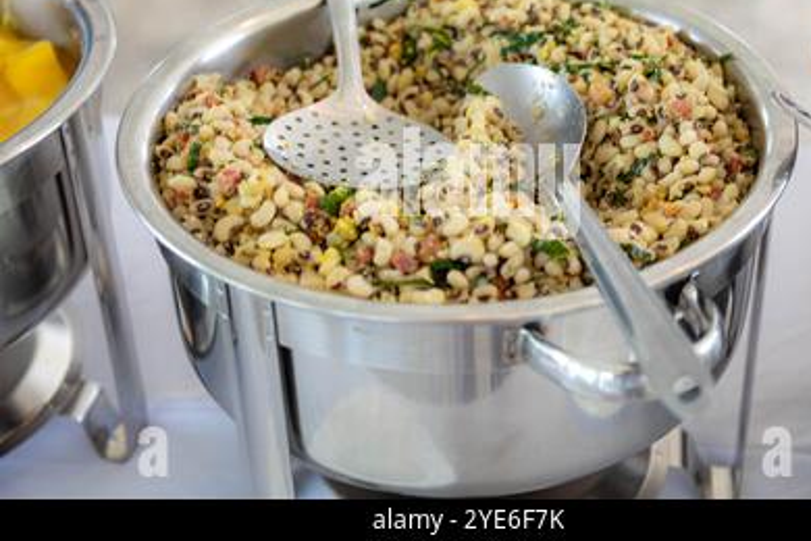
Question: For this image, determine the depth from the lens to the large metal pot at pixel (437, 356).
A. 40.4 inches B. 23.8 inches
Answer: A.

